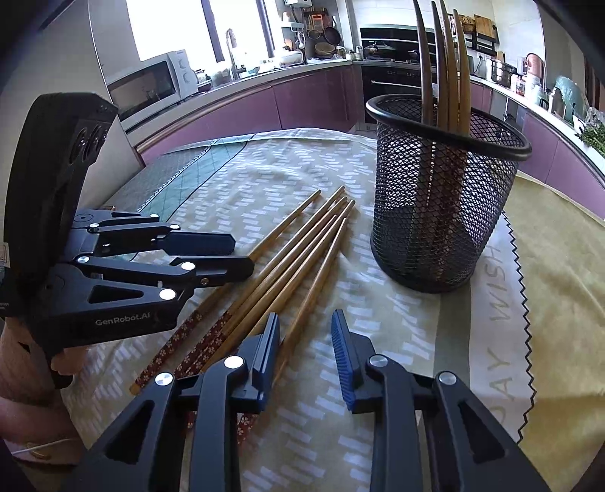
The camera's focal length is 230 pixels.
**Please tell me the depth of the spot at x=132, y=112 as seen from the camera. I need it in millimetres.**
533 mm.

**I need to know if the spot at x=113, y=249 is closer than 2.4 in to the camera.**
No.

